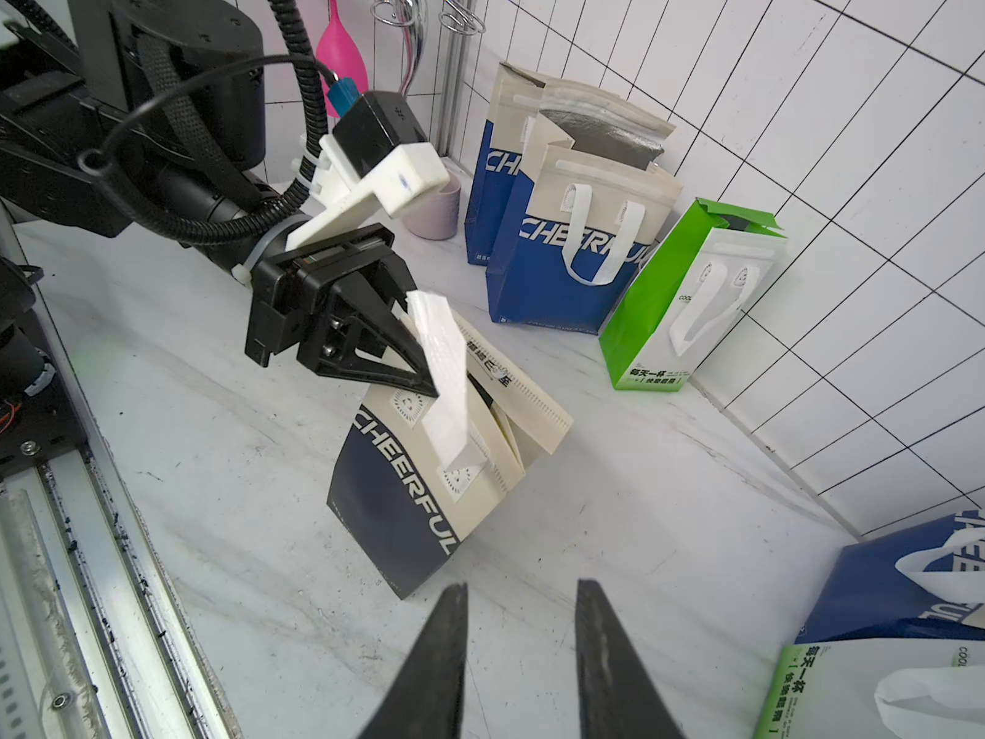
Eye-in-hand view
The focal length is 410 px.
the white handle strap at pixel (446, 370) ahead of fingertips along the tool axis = 16cm.
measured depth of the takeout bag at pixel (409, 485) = 31cm.
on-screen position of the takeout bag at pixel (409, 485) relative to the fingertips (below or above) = Above.
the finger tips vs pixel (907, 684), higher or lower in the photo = Higher.
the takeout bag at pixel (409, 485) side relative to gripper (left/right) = Left.
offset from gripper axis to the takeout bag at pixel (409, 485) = Left: 9cm, down: 13cm.
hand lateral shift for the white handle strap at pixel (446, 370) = Left: 5cm.
